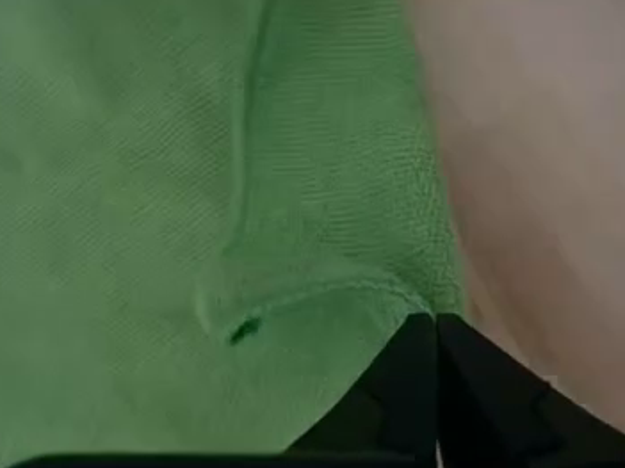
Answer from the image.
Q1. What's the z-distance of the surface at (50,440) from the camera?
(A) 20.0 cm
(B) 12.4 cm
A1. (A) 20.0 cm

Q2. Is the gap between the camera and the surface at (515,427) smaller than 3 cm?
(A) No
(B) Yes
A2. (A) No

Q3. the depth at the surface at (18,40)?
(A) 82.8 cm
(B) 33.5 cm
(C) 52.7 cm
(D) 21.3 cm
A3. (D) 21.3 cm

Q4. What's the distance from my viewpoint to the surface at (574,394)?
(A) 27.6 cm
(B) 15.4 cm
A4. (B) 15.4 cm

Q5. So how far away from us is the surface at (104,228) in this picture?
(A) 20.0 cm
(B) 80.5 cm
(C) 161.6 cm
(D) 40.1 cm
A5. (A) 20.0 cm

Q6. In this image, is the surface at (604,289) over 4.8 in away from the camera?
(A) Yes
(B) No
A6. (A) Yes

